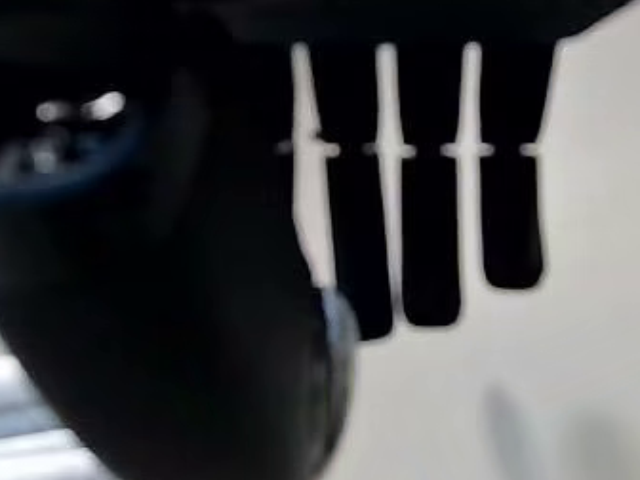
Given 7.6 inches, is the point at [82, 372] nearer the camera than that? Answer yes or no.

yes

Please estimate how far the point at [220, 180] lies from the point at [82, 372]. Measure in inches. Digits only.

1.3

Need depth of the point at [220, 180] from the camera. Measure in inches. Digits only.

3.1

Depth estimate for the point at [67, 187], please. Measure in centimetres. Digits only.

7.4

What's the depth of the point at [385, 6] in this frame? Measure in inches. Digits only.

2.9

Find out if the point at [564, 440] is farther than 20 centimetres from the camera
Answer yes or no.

yes

